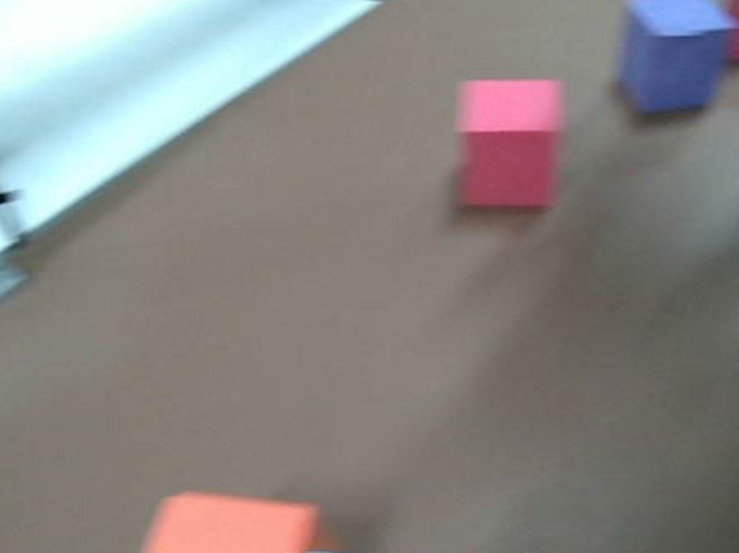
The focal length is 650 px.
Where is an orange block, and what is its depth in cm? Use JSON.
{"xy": [214, 550], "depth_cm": 25.3}
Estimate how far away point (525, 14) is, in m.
0.617
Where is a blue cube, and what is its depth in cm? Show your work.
Location: (679, 32)
Opposite edges: (625, 44), (726, 59)
Apparent size = sqrt((726 - 625)^2 + (59 - 44)^2) = 102 px
Physical size: about 7.7 cm
Distance from the camera = focal length * physical size / apparent size = 650 * 7.7 / 102 = 49.1 cm
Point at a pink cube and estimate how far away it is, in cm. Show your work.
Location: (509, 119)
Opposite edges: (510, 81), (510, 206)
Apparent size = 206 - 81 = 125 px
Physical size: about 8.2 cm
Distance from the camera = focal length * physical size / apparent size = 650 * 8.2 / 125 = 42.6 cm
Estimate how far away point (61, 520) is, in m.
0.329
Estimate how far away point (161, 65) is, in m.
0.608
